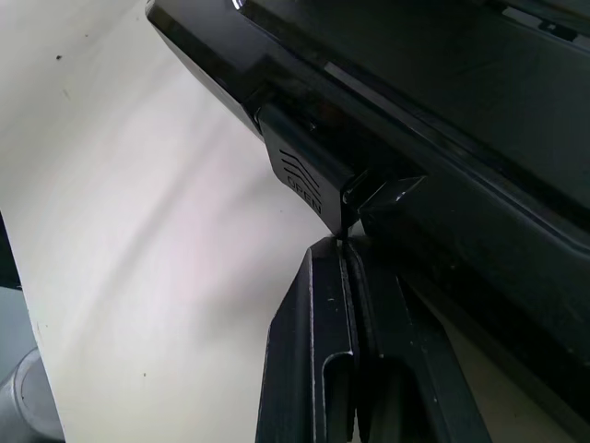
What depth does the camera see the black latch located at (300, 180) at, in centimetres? 8.7cm
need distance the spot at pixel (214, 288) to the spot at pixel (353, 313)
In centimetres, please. 6.2cm
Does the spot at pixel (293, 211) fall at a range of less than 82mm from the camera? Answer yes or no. no
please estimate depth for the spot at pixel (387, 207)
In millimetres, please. 67mm
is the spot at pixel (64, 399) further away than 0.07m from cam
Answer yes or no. yes
